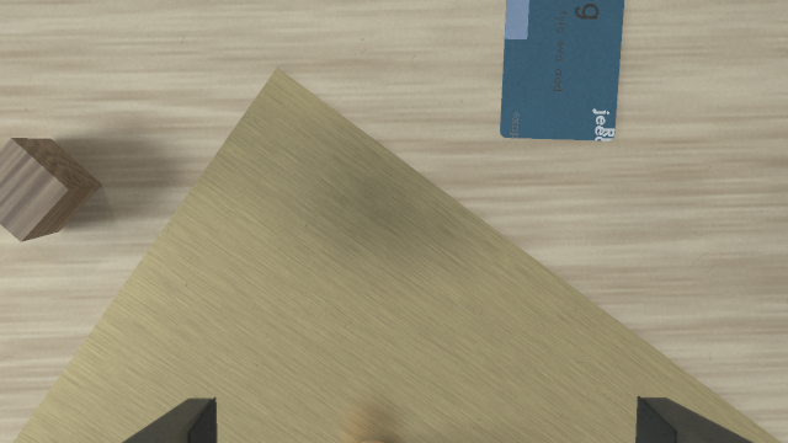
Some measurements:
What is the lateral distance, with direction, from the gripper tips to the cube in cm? Close to 15.5 centimeters left.
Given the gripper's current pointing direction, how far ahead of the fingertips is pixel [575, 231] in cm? Something like 13.8 centimeters.
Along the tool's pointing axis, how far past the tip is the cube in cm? 10.4 centimeters.
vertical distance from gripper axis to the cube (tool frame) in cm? 5.7 centimeters up in the wrist view.
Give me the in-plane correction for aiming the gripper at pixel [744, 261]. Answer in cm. 16.3 centimeters right and 1.9 centimeters up in the gripper's frame.
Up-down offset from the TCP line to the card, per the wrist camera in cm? Roughly 11.0 centimeters up.
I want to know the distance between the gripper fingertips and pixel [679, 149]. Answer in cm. Around 20.1 centimeters, I'd say.
